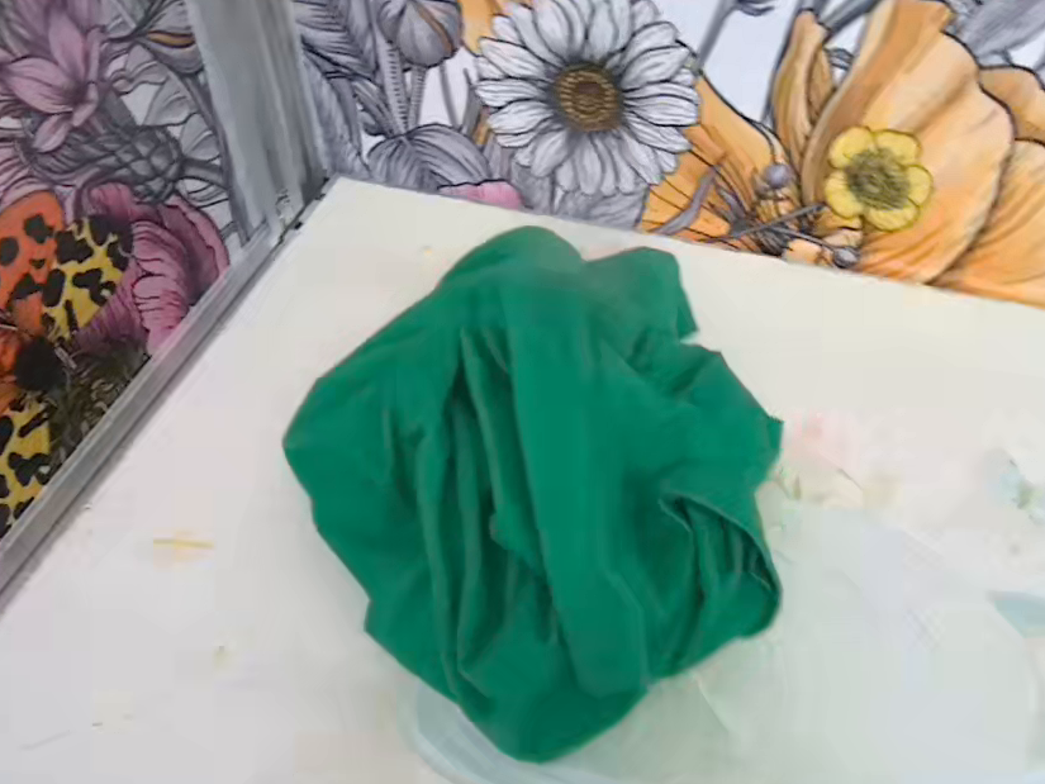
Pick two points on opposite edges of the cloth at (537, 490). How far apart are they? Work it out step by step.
Physical span: about 16.3 cm
Endpoints: (371, 598), (727, 369)
Apparent span = sqrt((727 - 371)^2 + (598 - 369)^2) = 423 px
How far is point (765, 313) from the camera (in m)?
0.457
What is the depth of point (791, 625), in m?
0.338
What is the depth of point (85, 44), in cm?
38.8
